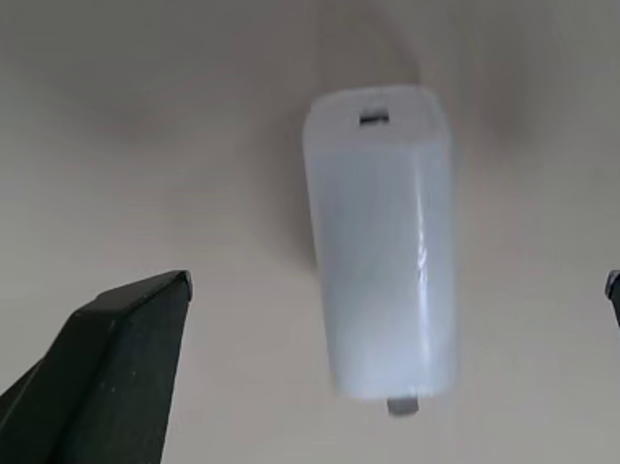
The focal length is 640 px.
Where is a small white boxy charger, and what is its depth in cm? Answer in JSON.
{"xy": [379, 244], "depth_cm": 10.1}
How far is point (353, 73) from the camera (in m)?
0.121
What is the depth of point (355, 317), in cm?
10.7
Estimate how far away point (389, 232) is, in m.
0.100
